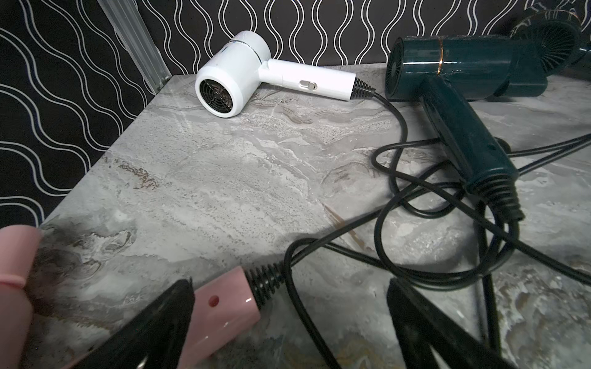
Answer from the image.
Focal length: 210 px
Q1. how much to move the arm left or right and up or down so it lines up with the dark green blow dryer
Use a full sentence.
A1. The horizontal and vertical correction to target the dark green blow dryer is 16 cm right and 8 cm up.

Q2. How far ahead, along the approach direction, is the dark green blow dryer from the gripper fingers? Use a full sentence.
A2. The along-axis distance from the fingertips to the dark green blow dryer works out to 18 cm.

